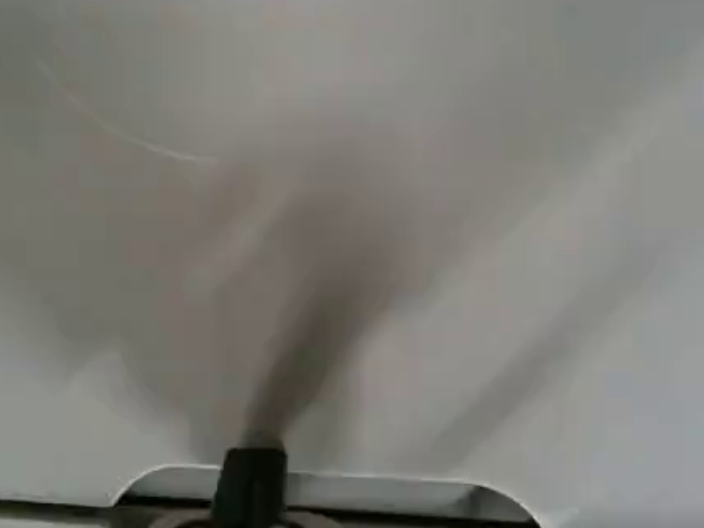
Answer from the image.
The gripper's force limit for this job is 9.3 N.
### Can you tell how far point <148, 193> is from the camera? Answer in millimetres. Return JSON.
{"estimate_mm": 164}

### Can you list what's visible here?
A pale smooth surface and a black-tipped part

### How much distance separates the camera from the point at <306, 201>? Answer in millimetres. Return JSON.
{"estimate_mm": 160}

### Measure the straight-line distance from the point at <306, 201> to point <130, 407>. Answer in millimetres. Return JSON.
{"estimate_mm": 70}

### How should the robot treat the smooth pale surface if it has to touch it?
Touch it gently and avoid scraping it, so it doesn't get marked.

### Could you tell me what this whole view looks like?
A smooth, pale grey surface fills most of the view, with soft shadows and blurry reflections across it. At the bottom there is a curved cutout in its edge, with a dark, blocky part poking up in front of it.

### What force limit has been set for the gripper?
9.3 N

